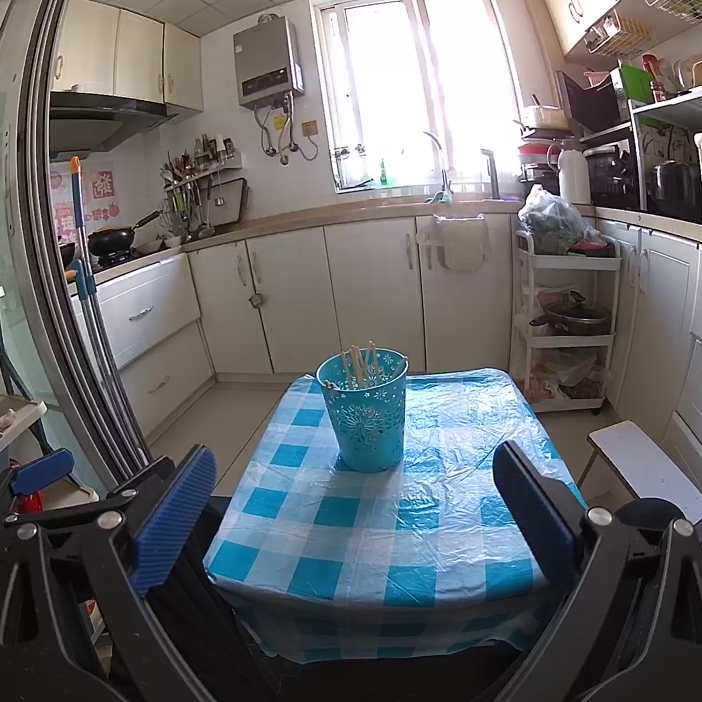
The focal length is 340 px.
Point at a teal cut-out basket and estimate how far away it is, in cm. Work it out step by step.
Location: (365, 417)
Edge pixels: (327, 410), (404, 410)
Size in pixels = 404 − 327 = 77 px
Real size ≈ 10.7 cm
Depth = focal length × real size ÷ size in pixels = 340 × 10.7 ÷ 77 = 47.2 cm
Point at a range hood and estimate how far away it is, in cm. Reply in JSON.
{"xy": [103, 126], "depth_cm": 103.8}
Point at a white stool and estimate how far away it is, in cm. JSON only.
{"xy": [633, 457], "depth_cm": 57.0}
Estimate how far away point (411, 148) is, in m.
1.592
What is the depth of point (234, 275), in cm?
147.8
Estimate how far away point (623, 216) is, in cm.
80.2
